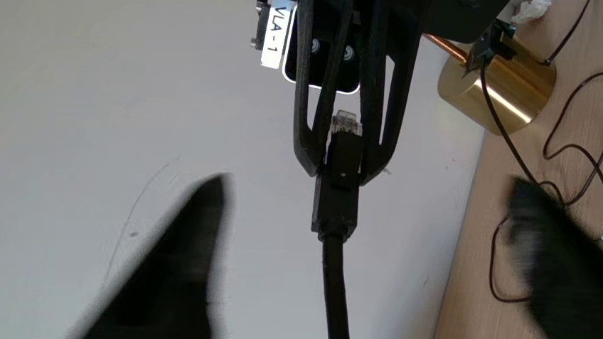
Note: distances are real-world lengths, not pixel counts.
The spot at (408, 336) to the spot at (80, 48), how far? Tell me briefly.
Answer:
~51.0 cm
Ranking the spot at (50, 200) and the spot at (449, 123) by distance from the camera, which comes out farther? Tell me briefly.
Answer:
That would be the spot at (449, 123).
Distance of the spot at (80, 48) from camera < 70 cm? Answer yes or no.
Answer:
yes
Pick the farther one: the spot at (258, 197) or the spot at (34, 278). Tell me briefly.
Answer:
The spot at (258, 197).
